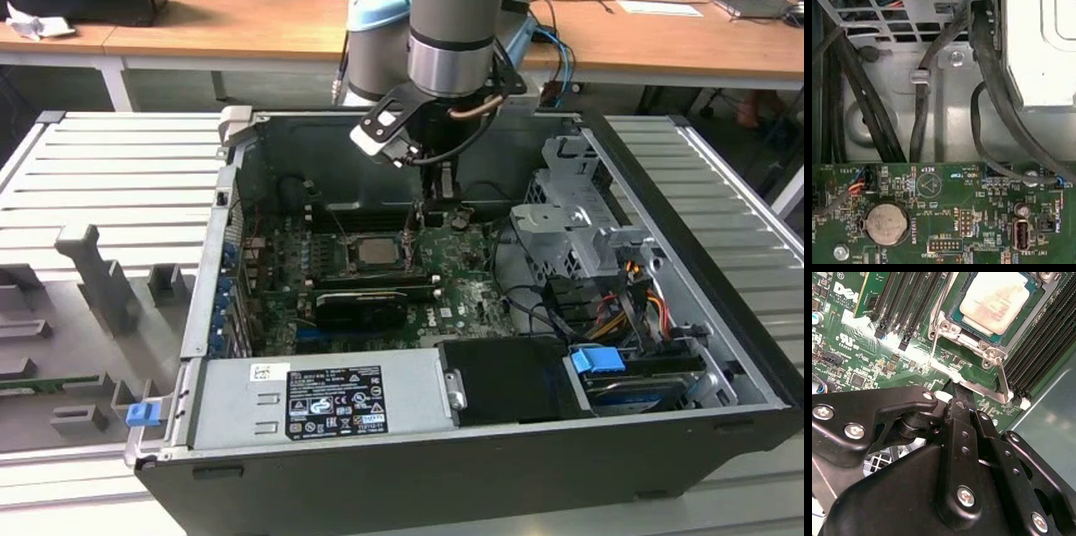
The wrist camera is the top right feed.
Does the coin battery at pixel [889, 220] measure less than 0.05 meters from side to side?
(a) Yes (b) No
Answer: a
